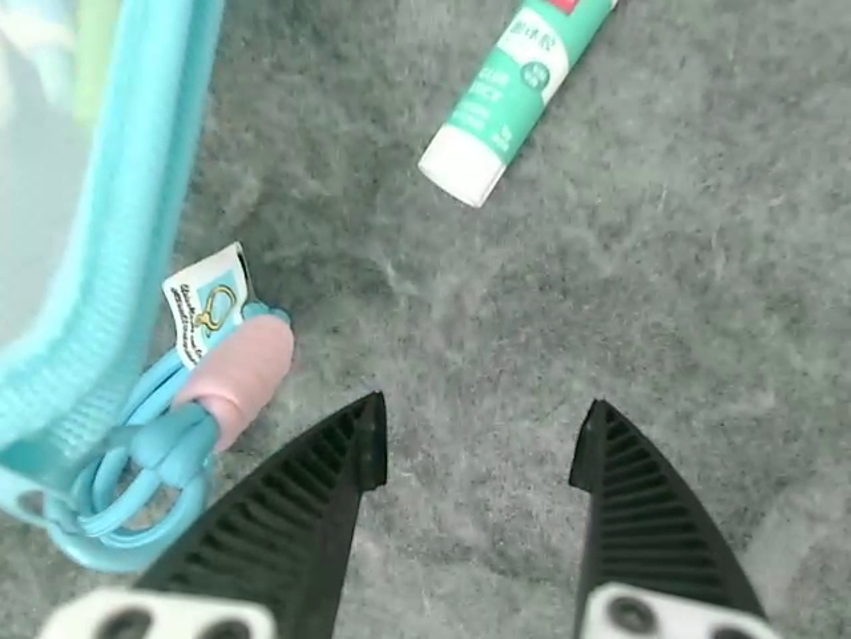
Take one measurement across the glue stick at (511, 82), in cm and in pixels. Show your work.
Real size ≈ 1.9 cm
Edge pixels: (482, 63), (545, 105)
Size in the image = √((545 − 482)² + (105 − 63)²) = 76 px
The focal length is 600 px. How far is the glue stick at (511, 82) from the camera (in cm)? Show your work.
Depth = focal length × real size / size in the image = 600 × 1.9 / 76 = 15.0 cm
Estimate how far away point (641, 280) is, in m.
0.172
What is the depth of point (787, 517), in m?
0.175
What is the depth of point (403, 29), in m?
0.168
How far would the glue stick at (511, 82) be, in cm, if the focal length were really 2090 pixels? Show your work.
Depth = focal length × real size / size in the image = 2090 × 1.9 / 76 = 52.2 cm
